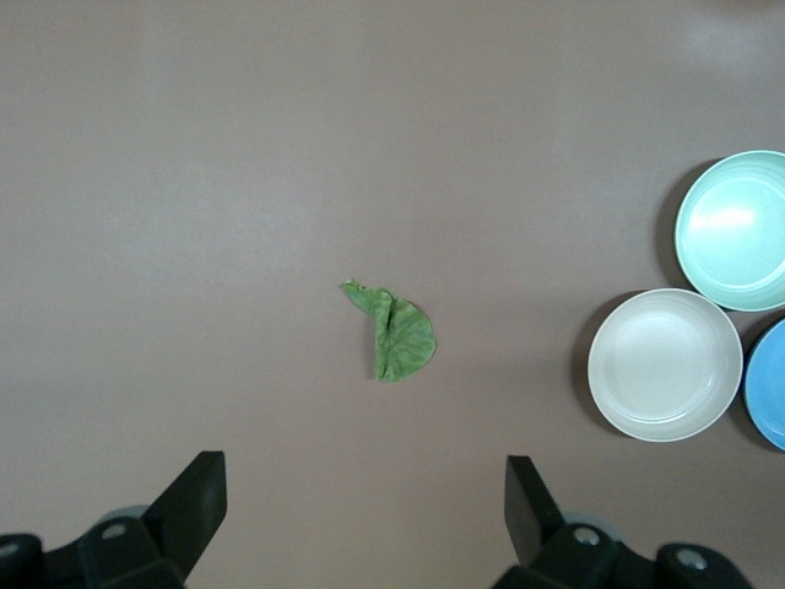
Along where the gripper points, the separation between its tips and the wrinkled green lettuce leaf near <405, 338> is 44.8 cm.
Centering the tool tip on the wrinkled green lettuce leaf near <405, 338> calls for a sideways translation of 2.1 cm right.
